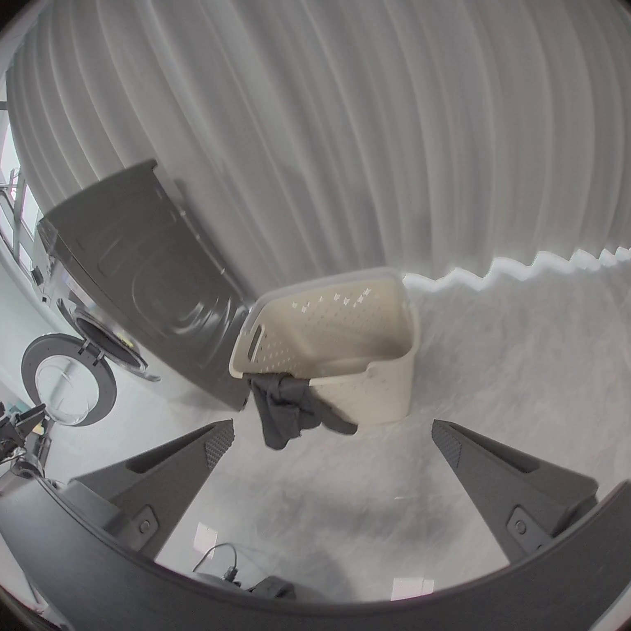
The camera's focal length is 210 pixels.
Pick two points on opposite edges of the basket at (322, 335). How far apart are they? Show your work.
Real span ≈ 38.0 cm
Opposite edges: (313, 280), (339, 431)
Span in the image = √((339 − 313)² + (431 − 280)²) = 153 px
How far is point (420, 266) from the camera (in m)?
0.806
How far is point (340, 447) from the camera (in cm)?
54.9
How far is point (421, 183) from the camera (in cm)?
58.4
